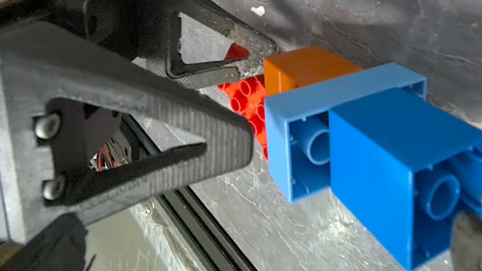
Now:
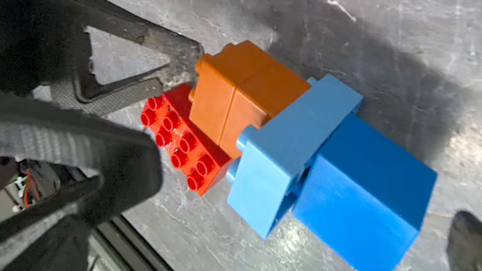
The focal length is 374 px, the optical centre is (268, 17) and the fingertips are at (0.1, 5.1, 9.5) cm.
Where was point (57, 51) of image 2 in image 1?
[156, 32]
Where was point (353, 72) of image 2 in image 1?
[480, 59]
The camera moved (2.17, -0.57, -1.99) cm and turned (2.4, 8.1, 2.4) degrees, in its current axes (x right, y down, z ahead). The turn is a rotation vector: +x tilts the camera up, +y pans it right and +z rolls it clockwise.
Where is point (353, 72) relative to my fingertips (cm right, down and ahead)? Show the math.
In image 1: (480, 59)
Lens distortion: small
Corrected for the turn = (480, 59) rotated by (-2.4, -8.1, -2.4) degrees = (418, 64)
Disparity in x = 418 - 353 = 65 px
Pixels from centre = 418 - 268 = 150 px
Depth = (focal length · move right - pixels from centre · move ahead) / disparity = (374 · 2.17 - 150 · (-1.99)) / 65 = (811.58 - (-298.5)) / 65 = 1110.08 / 65 = 17.1 cm
Right of the camera = (x - centre x) · depth / focal length = (353 - 268) · 17.1 / 374 = 3.9 cm
Down from the camera = (y - centre y) · depth / focal length = (72 - 17) · 17.1 / 374 = 2.5 cm
Offset = (right, down, depth) - fingertips = (3.9, 2.5, 17.1) - (0.1, 5.1, 9.5) = (3.8, -2.6, 7.6) cm
Between the fingers? no
